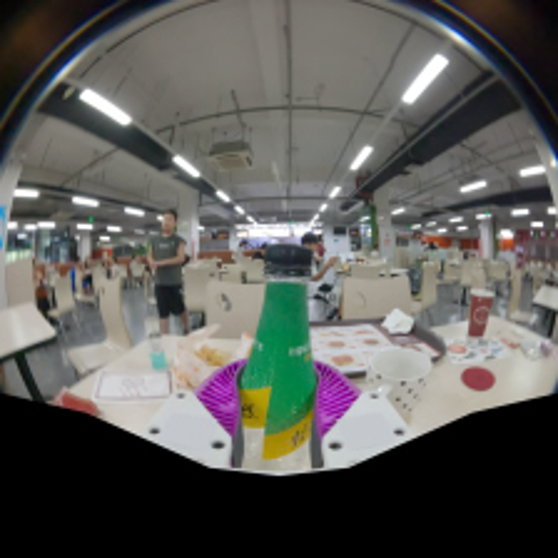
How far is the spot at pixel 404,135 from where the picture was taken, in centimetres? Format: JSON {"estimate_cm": 330.4}
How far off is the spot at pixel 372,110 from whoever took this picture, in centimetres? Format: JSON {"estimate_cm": 267.7}
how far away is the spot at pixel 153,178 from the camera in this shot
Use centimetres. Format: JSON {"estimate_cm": 500.8}
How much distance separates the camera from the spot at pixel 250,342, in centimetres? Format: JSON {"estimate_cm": 38.3}
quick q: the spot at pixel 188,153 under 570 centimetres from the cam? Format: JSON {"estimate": true}
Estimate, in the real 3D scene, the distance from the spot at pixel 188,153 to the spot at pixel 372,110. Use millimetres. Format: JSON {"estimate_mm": 4168}
